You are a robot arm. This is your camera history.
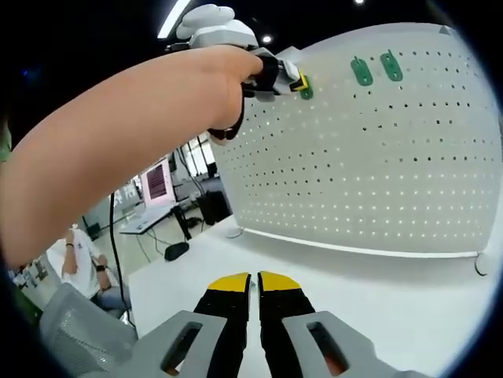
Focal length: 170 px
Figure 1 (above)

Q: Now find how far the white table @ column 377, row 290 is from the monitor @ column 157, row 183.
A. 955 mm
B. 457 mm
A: A
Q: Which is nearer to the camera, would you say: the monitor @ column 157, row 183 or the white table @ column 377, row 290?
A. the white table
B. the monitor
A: A
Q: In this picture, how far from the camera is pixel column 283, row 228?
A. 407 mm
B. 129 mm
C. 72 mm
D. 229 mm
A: A
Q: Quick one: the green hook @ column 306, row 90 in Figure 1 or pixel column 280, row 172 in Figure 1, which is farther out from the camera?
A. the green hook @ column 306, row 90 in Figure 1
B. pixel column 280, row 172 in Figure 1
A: B
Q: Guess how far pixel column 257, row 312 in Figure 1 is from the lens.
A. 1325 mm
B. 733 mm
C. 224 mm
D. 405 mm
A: C
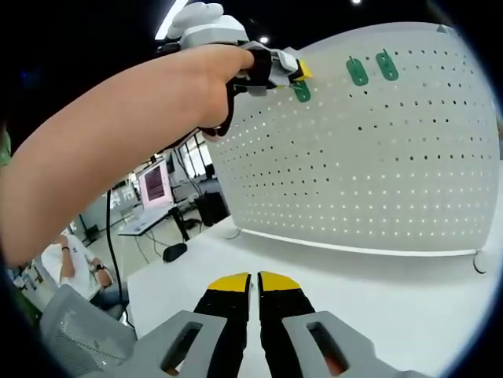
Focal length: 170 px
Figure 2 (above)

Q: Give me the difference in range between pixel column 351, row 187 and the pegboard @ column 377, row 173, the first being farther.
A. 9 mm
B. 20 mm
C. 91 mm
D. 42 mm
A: D
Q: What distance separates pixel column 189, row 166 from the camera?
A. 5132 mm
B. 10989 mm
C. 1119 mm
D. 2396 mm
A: A
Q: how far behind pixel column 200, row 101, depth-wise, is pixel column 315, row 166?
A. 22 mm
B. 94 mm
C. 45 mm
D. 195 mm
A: D
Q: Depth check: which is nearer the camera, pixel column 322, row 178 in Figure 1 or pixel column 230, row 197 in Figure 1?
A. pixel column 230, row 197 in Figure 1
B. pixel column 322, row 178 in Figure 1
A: B
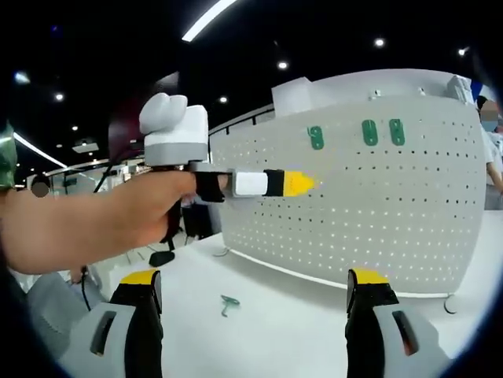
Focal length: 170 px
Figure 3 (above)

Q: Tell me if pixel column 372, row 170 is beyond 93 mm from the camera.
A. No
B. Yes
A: B
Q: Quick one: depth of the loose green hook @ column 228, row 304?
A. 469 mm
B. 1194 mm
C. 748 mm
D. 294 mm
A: D
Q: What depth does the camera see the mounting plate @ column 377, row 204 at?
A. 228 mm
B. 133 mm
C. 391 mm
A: A
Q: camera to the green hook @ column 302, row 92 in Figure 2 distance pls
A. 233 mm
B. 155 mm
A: A
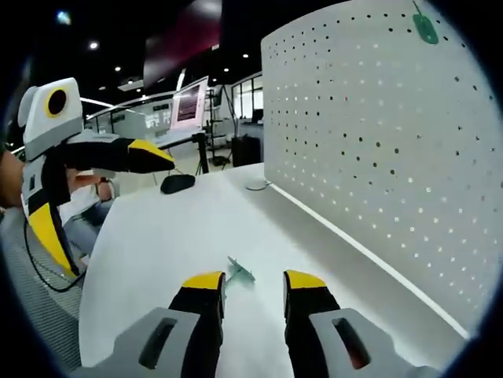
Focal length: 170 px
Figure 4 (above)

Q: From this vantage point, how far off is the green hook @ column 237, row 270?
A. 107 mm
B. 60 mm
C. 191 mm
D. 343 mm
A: C
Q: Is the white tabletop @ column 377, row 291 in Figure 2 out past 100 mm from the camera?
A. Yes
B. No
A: A
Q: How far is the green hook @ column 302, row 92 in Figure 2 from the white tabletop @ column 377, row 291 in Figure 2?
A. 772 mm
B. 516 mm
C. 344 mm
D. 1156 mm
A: C
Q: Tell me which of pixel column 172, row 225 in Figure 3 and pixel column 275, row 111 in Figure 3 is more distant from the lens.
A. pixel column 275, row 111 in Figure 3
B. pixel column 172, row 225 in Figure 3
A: A
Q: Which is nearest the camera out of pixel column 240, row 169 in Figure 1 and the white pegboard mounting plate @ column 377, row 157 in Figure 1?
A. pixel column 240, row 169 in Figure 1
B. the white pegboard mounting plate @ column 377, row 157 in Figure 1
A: B
